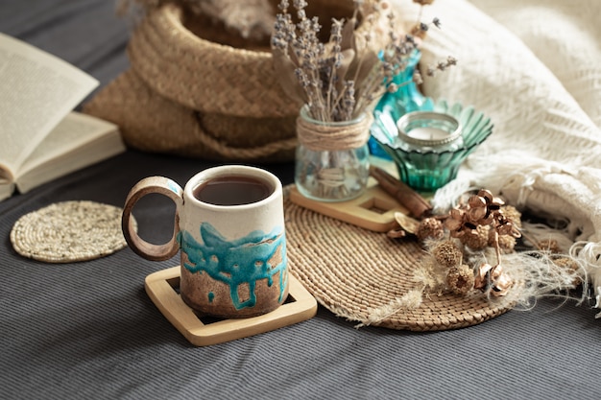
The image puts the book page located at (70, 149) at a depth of 120.6 cm.
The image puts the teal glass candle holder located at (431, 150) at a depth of 110.2 cm.
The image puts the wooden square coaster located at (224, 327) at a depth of 95.2 cm.
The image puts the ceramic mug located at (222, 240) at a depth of 92.7 cm.
